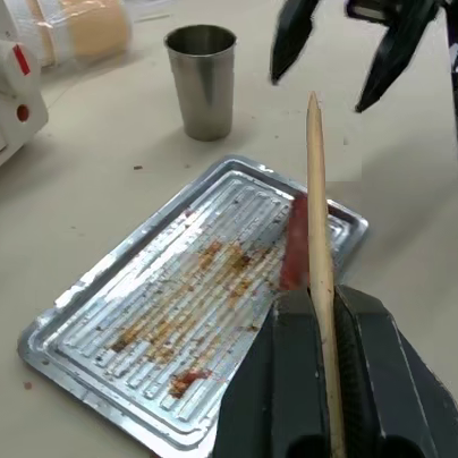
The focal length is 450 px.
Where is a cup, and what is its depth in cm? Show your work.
Pixel: (203, 81)
Opposite edges: (197, 24), (222, 137)
Size in pixels = sqrt((222 - 197)**2 + (137 - 24)**2) = 116 px
Physical size ~ 9.5 cm
Depth = focal length * physical size / size in pixels = 450 * 9.5 / 116 = 36.9 cm
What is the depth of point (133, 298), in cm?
28.3
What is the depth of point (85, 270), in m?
0.303
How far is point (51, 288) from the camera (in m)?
0.292
